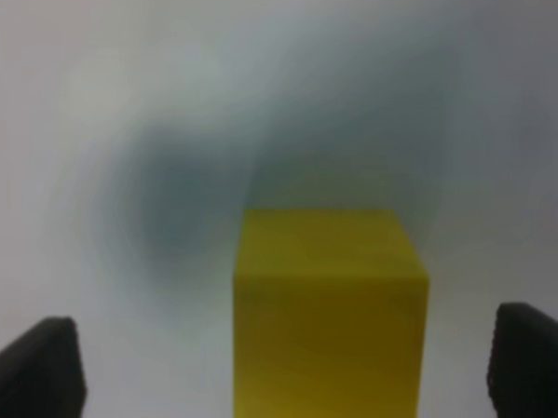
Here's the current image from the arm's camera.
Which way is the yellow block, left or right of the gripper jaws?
Right.
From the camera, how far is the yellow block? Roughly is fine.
11 cm.
